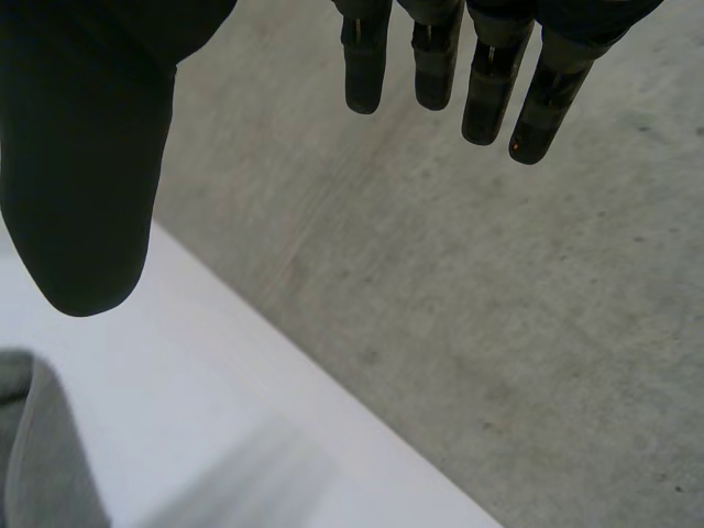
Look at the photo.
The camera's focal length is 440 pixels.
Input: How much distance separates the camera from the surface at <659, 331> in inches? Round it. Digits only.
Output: 22
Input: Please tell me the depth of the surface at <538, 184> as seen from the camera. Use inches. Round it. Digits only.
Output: 24
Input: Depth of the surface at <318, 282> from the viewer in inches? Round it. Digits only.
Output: 28
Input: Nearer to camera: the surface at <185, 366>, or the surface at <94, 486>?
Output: surface at <94, 486>
